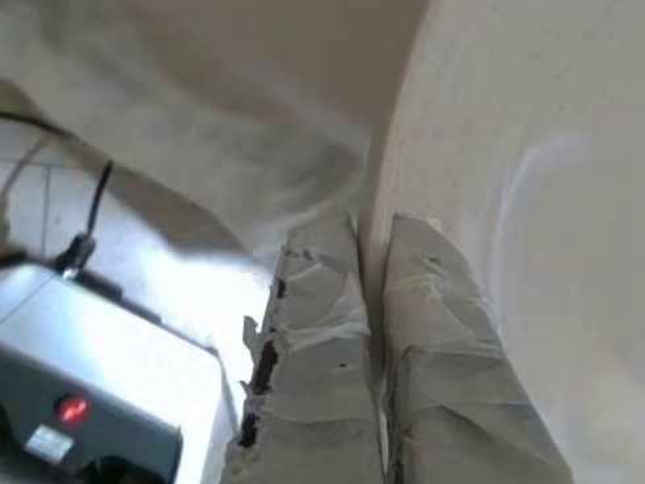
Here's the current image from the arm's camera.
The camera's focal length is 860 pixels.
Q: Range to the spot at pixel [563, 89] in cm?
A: Looks like 16.5 cm.
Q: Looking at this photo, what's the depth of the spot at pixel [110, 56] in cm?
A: About 66.2 cm.
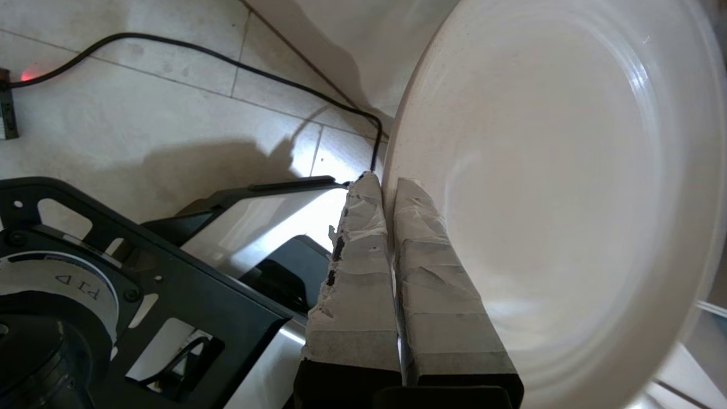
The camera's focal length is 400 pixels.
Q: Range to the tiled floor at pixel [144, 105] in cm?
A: Looks like 65.6 cm.
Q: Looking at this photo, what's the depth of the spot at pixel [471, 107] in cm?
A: About 15.8 cm.
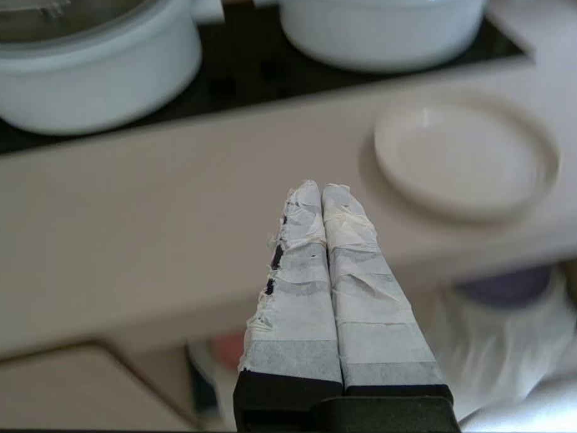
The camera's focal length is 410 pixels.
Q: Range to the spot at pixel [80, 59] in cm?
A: Looks like 45.7 cm.
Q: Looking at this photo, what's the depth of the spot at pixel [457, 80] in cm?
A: About 58.2 cm.
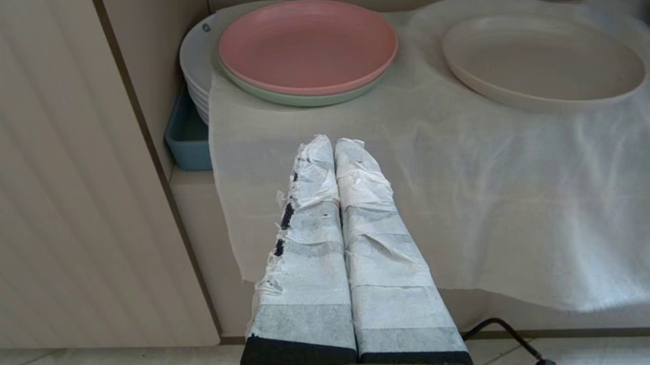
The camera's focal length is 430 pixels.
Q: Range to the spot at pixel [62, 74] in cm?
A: Looks like 32.4 cm.
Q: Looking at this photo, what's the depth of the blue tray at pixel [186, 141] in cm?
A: About 45.3 cm.
